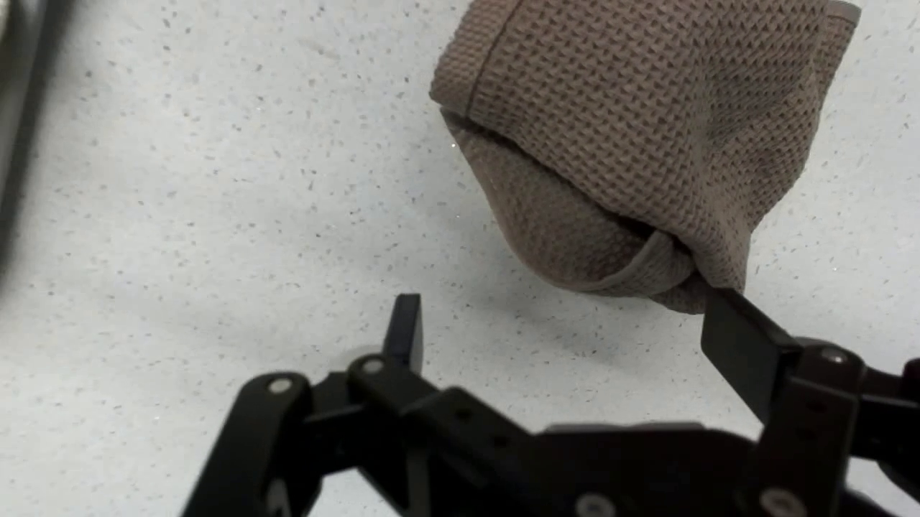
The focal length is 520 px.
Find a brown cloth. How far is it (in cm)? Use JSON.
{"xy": [630, 105], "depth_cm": 18.6}
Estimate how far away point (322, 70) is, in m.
0.235
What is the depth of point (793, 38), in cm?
19.1
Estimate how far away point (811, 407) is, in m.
0.090
